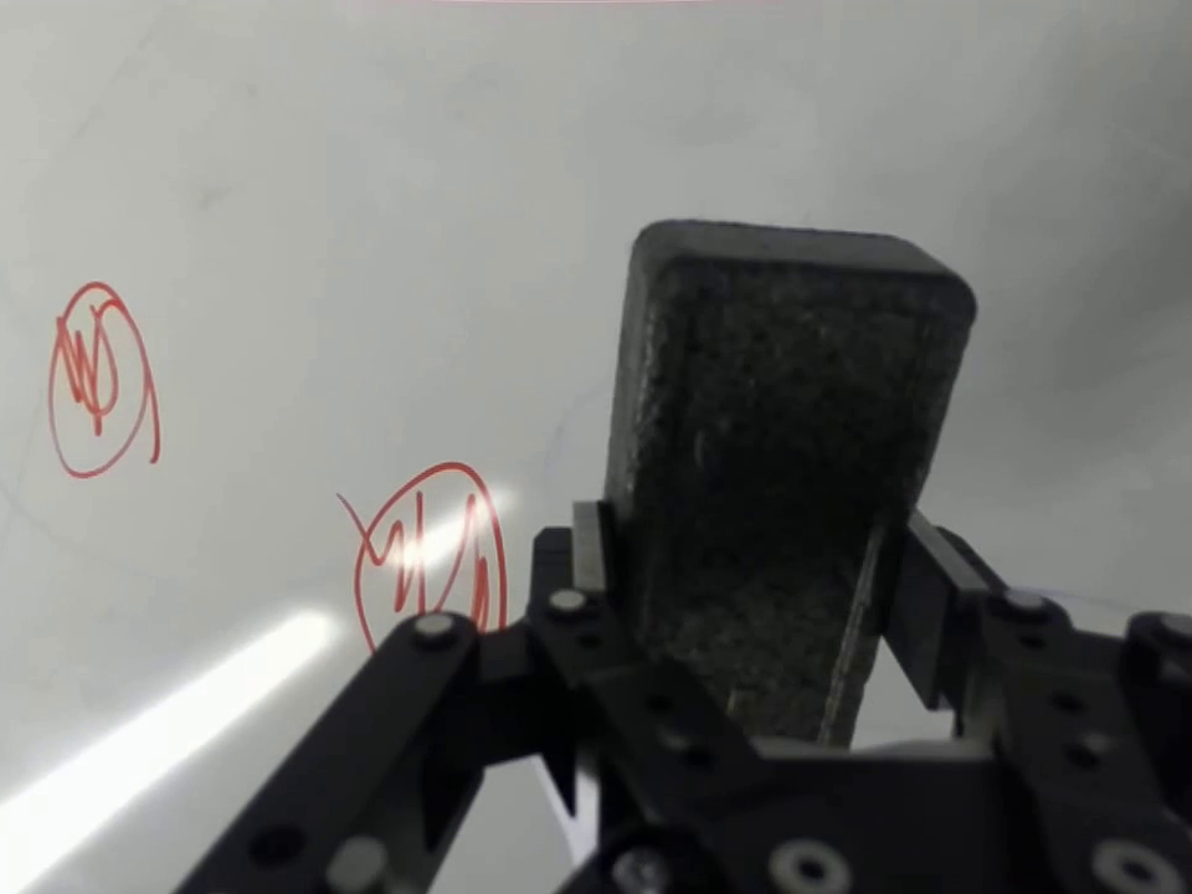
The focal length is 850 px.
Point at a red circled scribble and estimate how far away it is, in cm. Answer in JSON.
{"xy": [400, 550], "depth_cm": 32.8}
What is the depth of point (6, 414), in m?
0.352
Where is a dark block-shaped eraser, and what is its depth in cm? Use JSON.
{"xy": [797, 327], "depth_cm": 13.3}
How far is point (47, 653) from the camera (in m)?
0.367
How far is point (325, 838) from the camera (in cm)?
8.3
